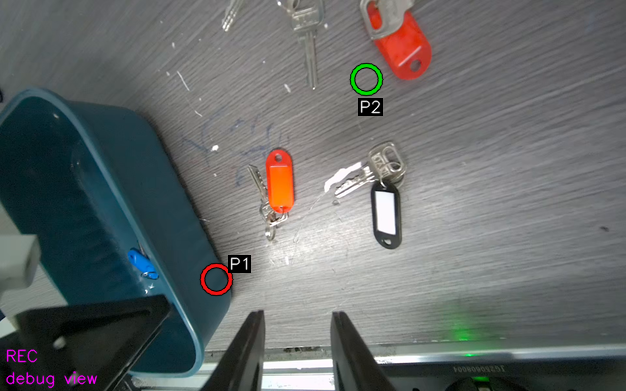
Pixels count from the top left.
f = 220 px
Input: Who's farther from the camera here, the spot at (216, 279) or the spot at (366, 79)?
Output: The spot at (216, 279).
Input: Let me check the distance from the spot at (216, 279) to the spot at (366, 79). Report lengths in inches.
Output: 8.2 inches.
